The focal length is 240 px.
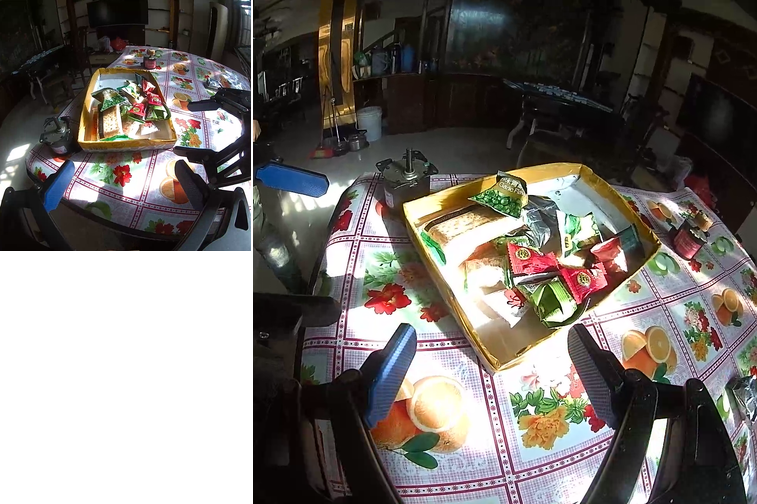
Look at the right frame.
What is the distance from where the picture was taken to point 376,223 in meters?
0.248

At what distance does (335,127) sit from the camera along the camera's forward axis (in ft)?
5.776

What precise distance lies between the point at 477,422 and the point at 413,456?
56 millimetres

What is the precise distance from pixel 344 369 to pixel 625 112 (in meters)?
3.173

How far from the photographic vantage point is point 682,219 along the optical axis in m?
0.430

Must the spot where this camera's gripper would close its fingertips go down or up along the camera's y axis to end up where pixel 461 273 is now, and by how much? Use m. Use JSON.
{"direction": "up", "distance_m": 0.022}

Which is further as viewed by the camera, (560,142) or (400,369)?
(560,142)

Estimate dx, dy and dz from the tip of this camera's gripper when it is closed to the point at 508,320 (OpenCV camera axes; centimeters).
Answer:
(0.9, 1.4, 6.3)

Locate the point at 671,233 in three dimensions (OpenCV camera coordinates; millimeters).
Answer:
(304, -37, 360)

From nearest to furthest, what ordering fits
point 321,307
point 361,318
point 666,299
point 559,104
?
point 321,307 < point 361,318 < point 666,299 < point 559,104

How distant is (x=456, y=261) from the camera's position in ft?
0.723

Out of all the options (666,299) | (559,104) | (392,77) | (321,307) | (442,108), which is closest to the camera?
(321,307)

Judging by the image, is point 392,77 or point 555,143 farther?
point 392,77

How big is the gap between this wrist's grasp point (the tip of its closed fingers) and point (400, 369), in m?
0.057

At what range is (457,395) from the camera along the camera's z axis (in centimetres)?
15.4

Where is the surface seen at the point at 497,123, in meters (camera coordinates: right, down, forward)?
(-0.074, -1.568, 2.616)

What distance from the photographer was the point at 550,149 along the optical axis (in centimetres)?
135.0

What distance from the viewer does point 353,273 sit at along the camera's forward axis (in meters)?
0.196

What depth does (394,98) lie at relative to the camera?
6.546 feet

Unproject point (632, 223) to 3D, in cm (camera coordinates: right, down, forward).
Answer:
(18.3, -4.2, 30.4)

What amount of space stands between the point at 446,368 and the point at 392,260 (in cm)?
12.2

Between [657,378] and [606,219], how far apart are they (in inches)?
9.38

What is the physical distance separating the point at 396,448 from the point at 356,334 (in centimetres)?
9.6

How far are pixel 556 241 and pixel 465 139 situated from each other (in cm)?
237.4

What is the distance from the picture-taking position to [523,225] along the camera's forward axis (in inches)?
9.56

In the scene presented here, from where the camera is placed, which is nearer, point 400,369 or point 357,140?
point 400,369

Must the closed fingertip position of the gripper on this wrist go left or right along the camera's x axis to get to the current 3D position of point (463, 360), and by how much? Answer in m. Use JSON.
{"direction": "left", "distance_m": 0.027}
